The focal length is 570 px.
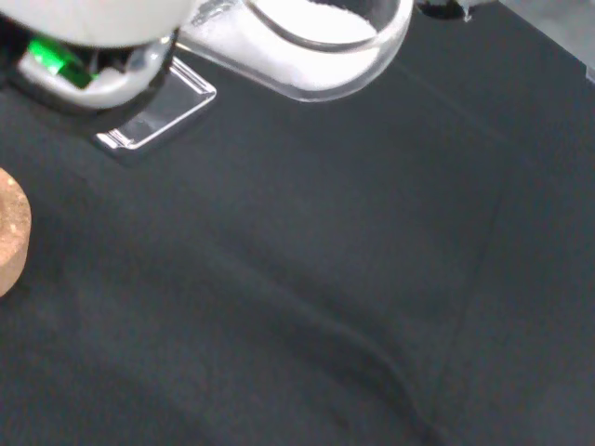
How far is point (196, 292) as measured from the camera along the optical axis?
31.3 centimetres

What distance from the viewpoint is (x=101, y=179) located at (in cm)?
32.9

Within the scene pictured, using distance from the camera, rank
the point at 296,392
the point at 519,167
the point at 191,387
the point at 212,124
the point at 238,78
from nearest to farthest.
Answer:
the point at 191,387 → the point at 296,392 → the point at 212,124 → the point at 238,78 → the point at 519,167

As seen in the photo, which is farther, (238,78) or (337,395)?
(238,78)

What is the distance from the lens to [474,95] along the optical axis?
58.4 centimetres

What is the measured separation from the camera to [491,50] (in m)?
0.662

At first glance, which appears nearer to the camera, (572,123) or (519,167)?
(519,167)

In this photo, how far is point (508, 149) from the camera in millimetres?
549

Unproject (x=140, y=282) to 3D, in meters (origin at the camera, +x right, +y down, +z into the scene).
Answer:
(-0.084, 0.031, 0.302)

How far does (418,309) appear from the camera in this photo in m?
0.377

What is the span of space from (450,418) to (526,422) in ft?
0.197

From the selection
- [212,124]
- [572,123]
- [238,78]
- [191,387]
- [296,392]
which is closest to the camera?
[191,387]

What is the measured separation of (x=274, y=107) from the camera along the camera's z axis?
43.6 cm

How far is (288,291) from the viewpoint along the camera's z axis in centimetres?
34.0

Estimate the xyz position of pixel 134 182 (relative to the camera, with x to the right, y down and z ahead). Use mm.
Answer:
(-98, -25, 338)

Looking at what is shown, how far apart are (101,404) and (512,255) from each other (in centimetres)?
33.0

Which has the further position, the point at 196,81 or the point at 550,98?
the point at 550,98

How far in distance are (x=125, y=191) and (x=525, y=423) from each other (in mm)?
285

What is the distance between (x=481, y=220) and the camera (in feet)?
1.525

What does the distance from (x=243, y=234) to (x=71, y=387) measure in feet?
0.436

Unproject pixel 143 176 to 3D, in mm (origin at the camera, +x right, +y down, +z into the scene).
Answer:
(-94, -29, 344)

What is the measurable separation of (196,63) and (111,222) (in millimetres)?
164

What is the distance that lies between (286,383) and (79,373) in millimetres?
104
